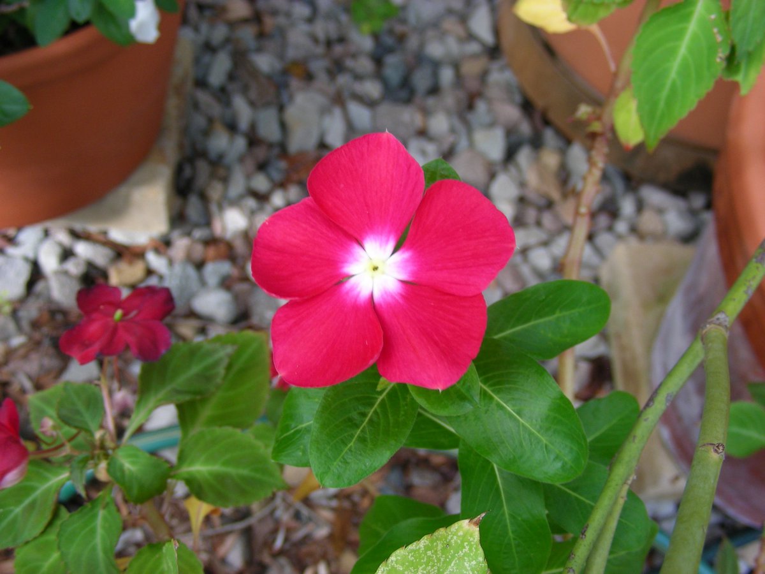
grip width for the pink periwinkle flower at column 378, row 275 - 4.6 cm
the pink petal at column 455, row 241 est. width - 2.0 cm
distant one of the dark red flower at column 120, row 323, the pink periwinkle flower at column 378, row 275 - The dark red flower
depth reading for the green leaf at column 523, row 418 - 19.6 cm
the pink petal at column 455, row 241 camera range - 17.9 cm
